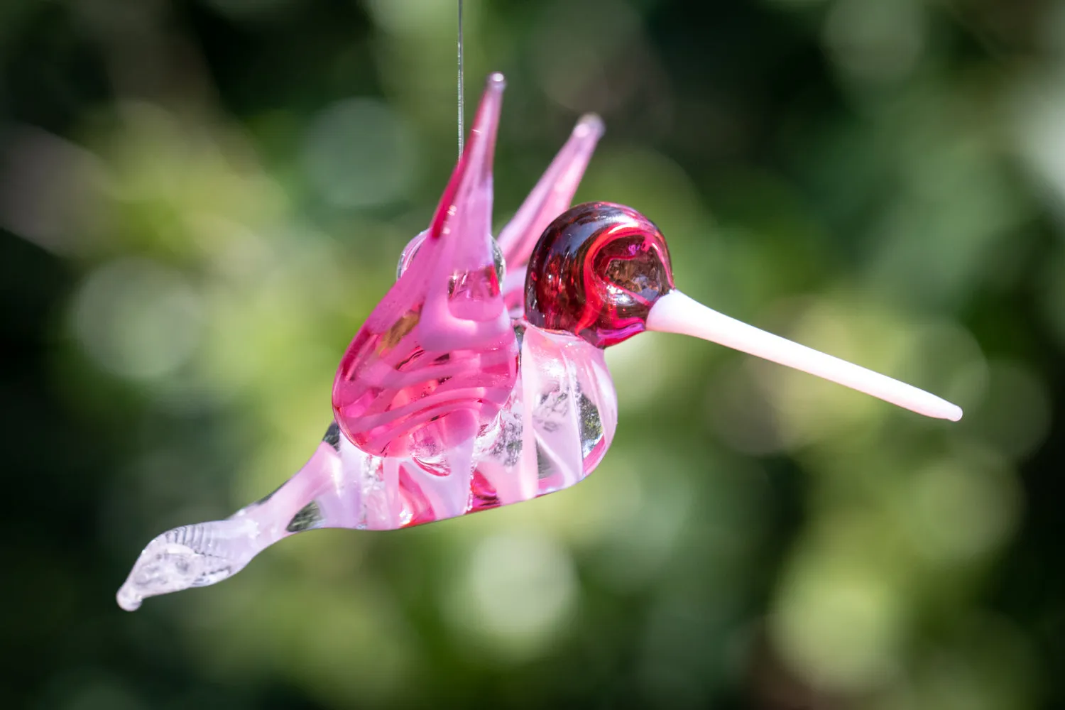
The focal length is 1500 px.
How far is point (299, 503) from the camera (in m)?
0.132
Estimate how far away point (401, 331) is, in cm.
12.1
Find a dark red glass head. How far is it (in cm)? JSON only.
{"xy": [598, 274], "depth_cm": 13.6}
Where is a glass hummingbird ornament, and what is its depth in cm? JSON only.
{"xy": [488, 367], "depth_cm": 12.4}
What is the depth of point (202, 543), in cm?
12.6
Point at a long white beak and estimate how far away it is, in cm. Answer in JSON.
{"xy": [790, 354], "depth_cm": 13.1}
